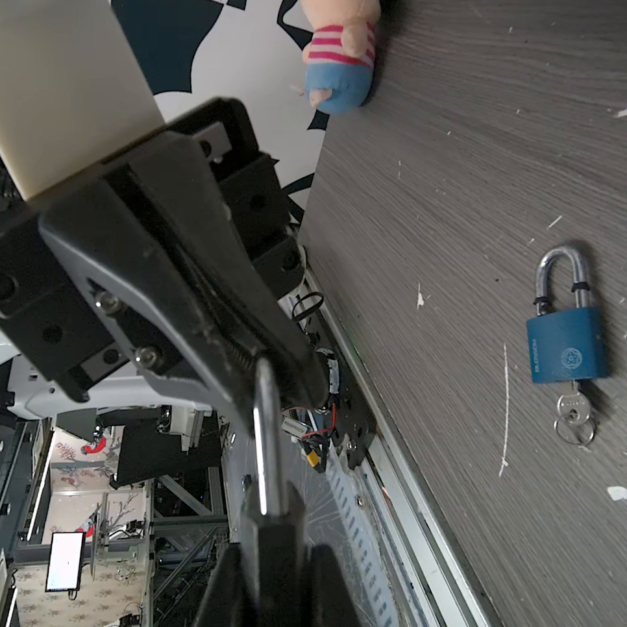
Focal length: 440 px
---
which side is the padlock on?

right

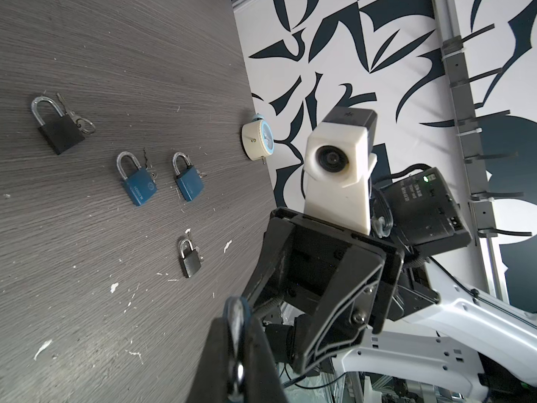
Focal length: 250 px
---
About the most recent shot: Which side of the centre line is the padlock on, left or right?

left

